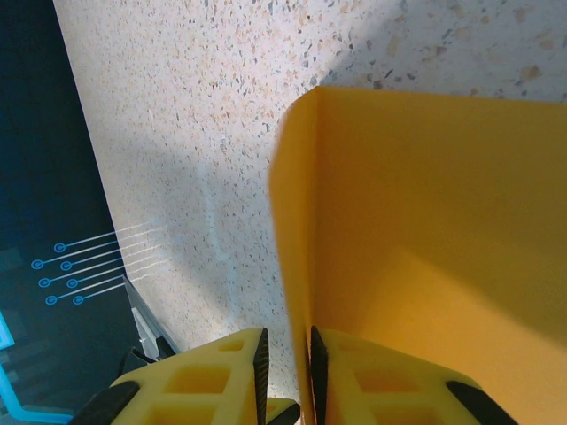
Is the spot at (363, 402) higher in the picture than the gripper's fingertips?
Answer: No.
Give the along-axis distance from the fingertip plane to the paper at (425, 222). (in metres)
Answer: 0.023 m.
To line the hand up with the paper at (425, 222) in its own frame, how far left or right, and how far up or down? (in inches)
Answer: 1.6 in right, 1.0 in up.
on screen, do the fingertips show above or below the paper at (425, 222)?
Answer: Below.
